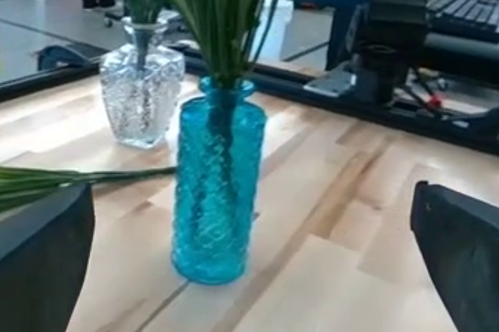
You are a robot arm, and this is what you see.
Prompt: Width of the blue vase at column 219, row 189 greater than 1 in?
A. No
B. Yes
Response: B.

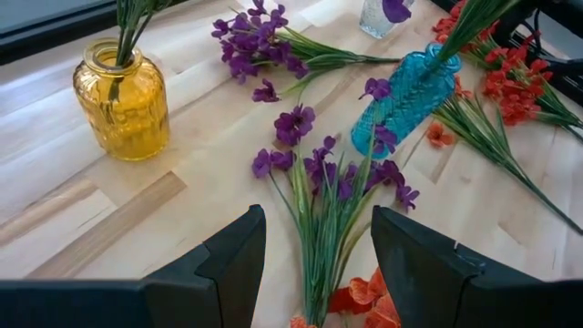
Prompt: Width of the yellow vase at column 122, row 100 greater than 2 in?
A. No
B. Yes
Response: B.

